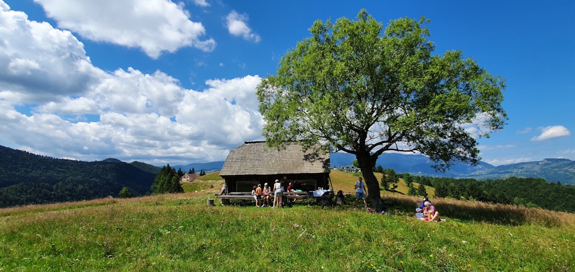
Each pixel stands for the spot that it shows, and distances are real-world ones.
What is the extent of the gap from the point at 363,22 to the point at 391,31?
1.85 metres

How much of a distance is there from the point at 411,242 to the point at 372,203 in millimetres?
9837

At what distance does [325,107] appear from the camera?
1426cm

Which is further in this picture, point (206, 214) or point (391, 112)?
point (391, 112)

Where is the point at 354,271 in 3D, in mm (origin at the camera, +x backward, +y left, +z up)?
(-5868, -1529, -3087)

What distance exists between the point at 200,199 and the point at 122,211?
1046 centimetres

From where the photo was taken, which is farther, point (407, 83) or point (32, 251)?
point (407, 83)

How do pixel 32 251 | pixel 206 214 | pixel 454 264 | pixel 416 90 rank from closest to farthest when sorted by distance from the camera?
pixel 454 264 → pixel 32 251 → pixel 206 214 → pixel 416 90

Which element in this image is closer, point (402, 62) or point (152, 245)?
point (152, 245)

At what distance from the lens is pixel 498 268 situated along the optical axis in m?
6.00

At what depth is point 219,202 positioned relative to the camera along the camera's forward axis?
70.2ft

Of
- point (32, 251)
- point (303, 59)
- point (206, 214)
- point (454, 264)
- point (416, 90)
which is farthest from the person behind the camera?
point (303, 59)

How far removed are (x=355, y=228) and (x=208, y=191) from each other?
95.7 ft

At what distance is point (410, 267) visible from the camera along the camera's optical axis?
600 cm

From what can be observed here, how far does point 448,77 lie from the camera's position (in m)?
15.0

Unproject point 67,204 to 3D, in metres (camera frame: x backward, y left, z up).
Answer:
(-23.11, 19.80, -6.16)

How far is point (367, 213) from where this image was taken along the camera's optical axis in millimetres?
12747

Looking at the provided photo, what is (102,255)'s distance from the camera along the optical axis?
23.5 ft

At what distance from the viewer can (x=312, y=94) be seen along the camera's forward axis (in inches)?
639

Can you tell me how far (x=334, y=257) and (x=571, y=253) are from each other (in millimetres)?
6047

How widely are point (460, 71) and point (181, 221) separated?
1691cm

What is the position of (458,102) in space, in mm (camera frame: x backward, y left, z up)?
(-13285, -8837, 1724)

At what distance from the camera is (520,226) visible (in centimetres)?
1182
